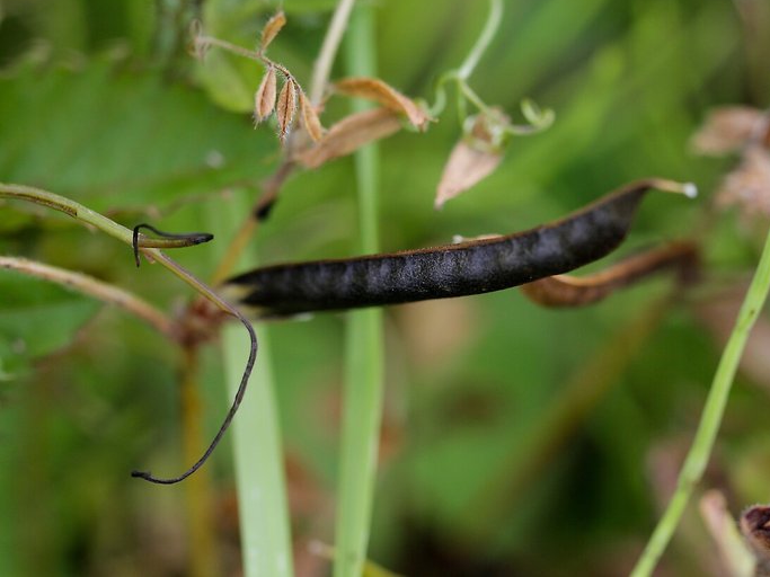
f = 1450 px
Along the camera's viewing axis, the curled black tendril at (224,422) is 12 cm out.
